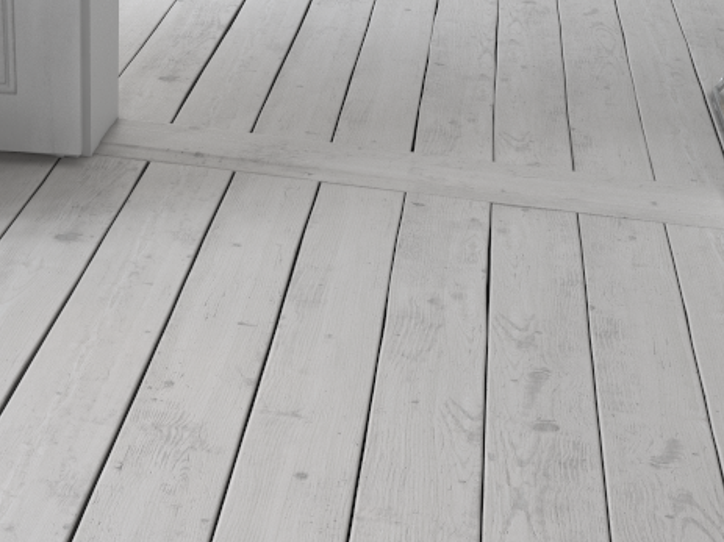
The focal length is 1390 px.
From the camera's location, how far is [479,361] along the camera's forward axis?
223cm

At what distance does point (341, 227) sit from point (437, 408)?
62 cm

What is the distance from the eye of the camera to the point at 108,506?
1813 mm

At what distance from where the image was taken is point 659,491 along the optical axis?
1.96 metres

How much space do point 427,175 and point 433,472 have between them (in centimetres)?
103

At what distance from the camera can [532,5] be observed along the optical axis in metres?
4.04

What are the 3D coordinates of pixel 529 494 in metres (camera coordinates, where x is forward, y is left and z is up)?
(1.92, -0.23, -0.31)

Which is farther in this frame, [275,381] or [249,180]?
[249,180]

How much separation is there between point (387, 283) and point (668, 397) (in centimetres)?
54

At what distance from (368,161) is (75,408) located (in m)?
1.08

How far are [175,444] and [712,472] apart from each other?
2.54ft

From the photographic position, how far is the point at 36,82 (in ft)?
8.76

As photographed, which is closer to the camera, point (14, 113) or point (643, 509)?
point (643, 509)

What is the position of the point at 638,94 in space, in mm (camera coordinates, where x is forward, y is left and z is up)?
(3428, -677, 432)

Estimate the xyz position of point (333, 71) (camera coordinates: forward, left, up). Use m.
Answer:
(3.39, 0.07, 0.49)

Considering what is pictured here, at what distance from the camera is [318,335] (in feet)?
7.40

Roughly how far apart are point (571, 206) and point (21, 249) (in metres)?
1.09

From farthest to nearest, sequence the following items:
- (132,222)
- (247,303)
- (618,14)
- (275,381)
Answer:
(618,14) → (132,222) → (247,303) → (275,381)

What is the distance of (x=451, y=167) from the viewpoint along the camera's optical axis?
291 cm

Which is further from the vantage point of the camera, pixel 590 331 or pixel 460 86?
pixel 460 86

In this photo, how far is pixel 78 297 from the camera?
2.29 meters

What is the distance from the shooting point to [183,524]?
180 cm

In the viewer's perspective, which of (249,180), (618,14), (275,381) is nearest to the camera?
(275,381)
